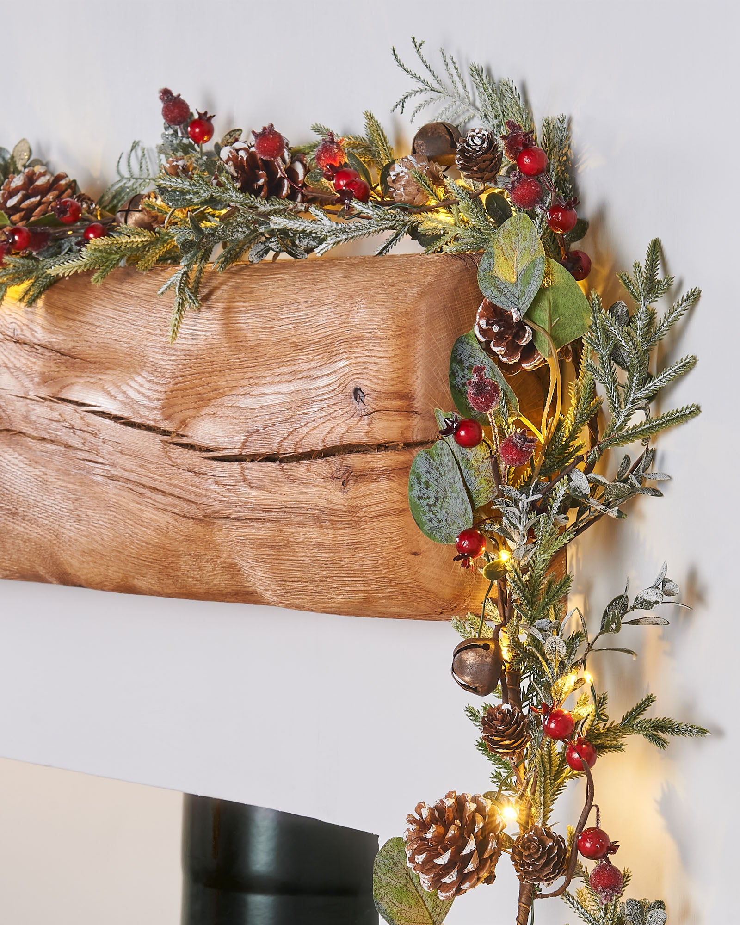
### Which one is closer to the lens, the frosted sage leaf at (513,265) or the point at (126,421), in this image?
the frosted sage leaf at (513,265)

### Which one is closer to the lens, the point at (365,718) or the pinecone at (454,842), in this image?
the pinecone at (454,842)

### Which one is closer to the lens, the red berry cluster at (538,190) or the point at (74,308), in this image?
the red berry cluster at (538,190)

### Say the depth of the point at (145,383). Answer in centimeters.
roughly 69.2 centimeters

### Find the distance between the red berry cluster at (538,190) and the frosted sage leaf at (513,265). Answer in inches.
roughly 1.8 inches

